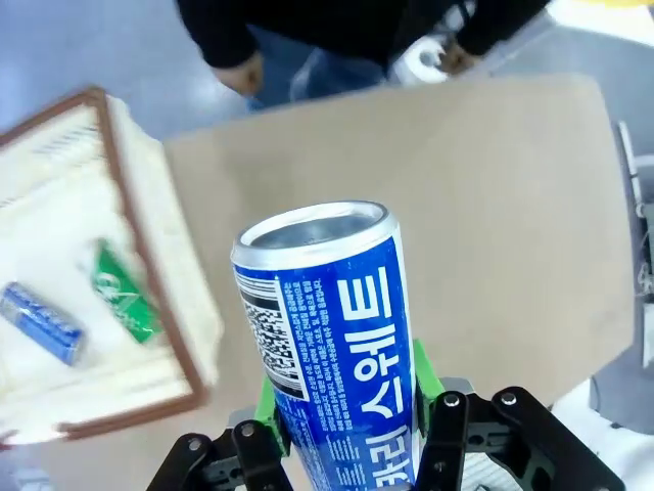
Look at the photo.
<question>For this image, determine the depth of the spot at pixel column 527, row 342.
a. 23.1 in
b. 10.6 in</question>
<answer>a</answer>
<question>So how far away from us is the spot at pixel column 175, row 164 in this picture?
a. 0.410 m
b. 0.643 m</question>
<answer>a</answer>
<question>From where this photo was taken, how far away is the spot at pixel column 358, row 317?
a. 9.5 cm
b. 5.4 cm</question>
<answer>a</answer>
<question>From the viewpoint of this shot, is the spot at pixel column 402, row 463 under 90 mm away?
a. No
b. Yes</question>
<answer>a</answer>
